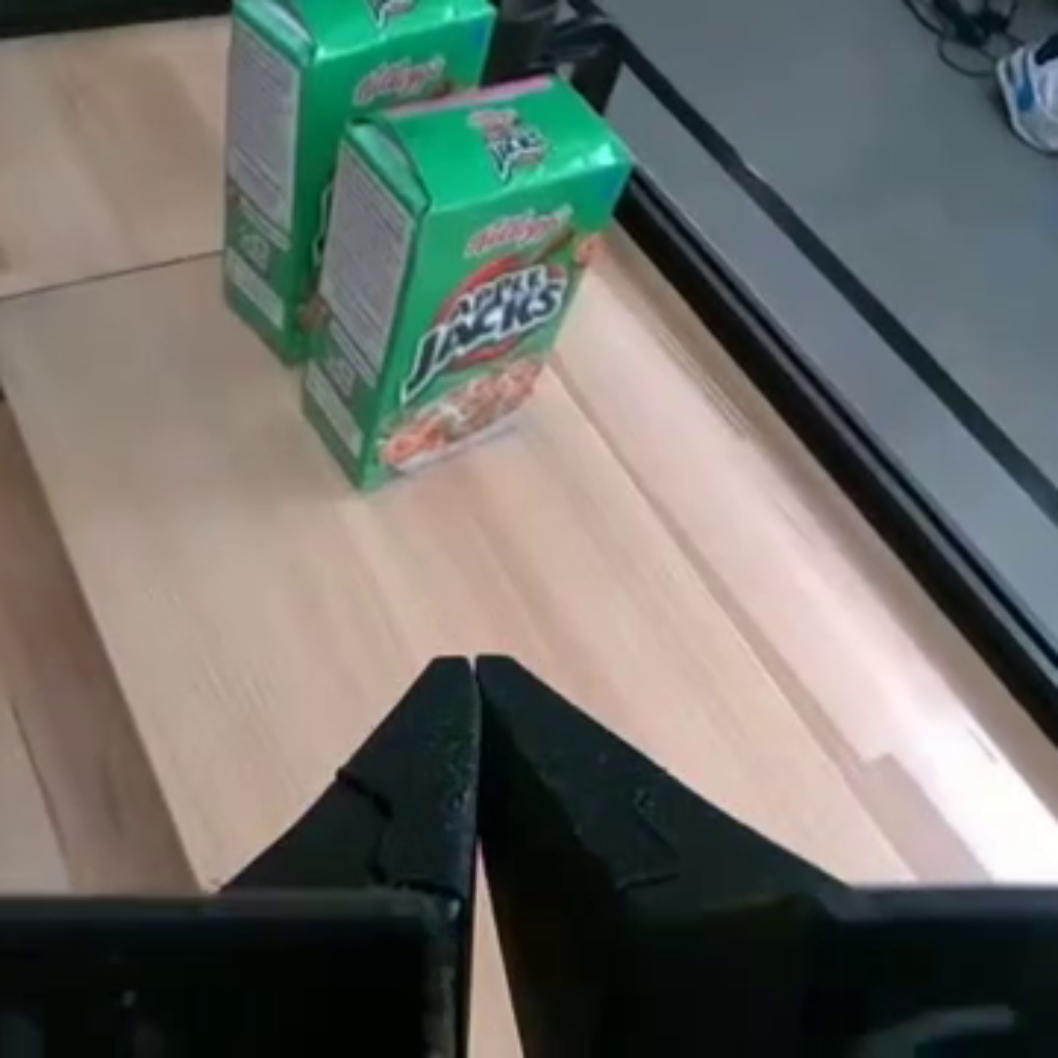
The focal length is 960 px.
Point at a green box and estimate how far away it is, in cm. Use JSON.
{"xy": [480, 180], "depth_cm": 24.6}
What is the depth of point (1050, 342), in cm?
209.6
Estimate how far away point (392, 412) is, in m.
0.305
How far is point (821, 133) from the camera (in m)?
2.408
